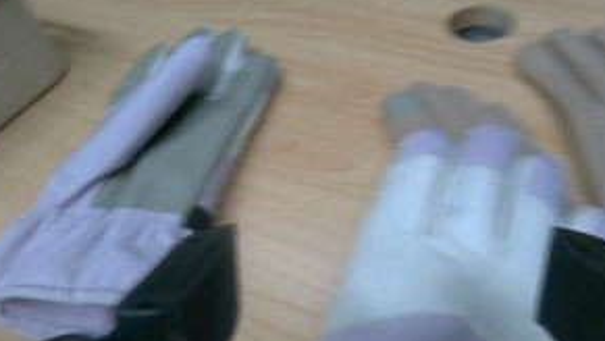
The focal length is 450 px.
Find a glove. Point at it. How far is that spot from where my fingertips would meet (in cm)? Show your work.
Where the fingertips would meet: pixel (380, 261), depth: about 11.2 cm
Glove: pixel (71, 256), depth: about 21.7 cm
Forward = object depth - fingertip depth = 21.7 - 11.2 = 10.5 cm
Right of the fingertips: about -14.1 cm
Down from the fingertips: about 0.4 cm
Straight-line distance = sqrt(forward^2 + right^2 + down^2) = sqrt(10.5^2 + (-14.1)^2 + 0.4^2) = 17.6 cm
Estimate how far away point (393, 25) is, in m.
0.356
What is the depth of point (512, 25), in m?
0.337
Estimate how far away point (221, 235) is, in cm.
9.0
